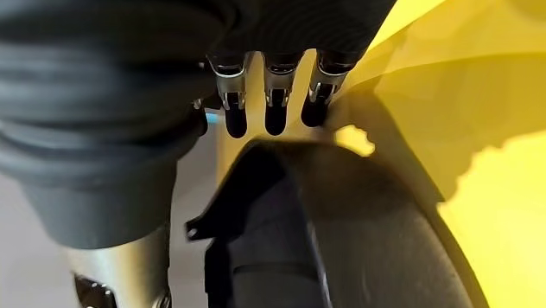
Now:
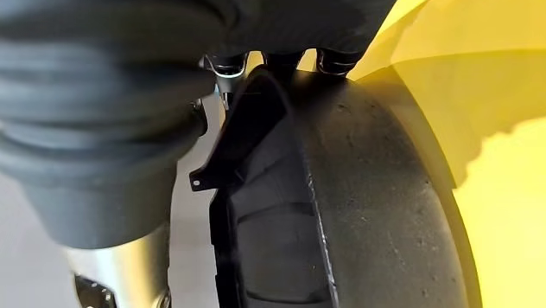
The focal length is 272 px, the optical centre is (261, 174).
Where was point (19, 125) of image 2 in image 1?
on the gripper
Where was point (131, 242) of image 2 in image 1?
on the gripper
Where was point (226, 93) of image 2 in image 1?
on the gripper
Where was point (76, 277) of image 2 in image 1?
on the gripper
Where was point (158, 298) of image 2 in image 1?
on the gripper
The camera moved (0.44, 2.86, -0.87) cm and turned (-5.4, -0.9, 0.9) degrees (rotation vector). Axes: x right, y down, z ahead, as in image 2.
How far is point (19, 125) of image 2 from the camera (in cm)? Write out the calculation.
Same point in image 1: it moves with the camera, so can't triangulate
Estimated depth: about 5.0 cm
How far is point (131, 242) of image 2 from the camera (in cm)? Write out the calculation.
Same point in image 1: it moves with the camera, so can't triangulate
Estimated depth: about 7.3 cm
